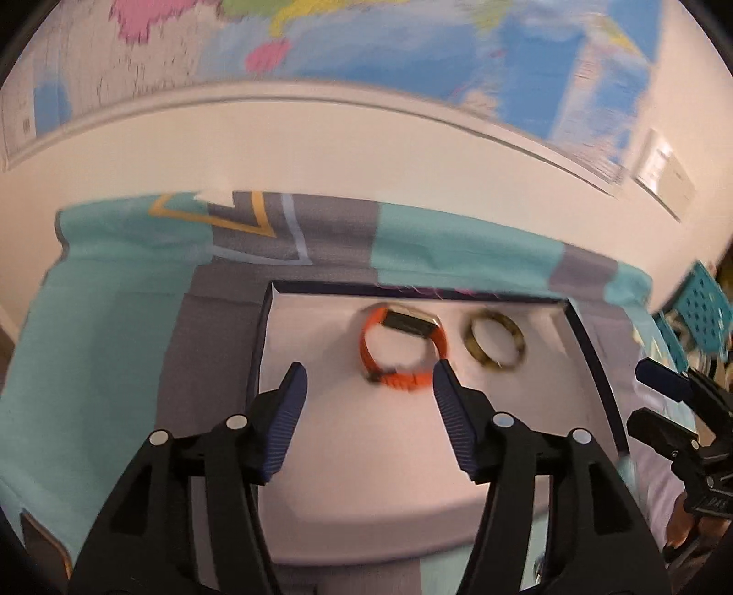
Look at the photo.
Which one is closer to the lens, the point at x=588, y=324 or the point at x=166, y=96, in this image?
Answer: The point at x=166, y=96.
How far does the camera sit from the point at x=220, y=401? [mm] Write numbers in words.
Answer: One hundred fifty-six millimetres.
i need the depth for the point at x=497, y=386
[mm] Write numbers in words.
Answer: Two hundred three millimetres.
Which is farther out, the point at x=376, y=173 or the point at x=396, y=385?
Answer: The point at x=376, y=173.
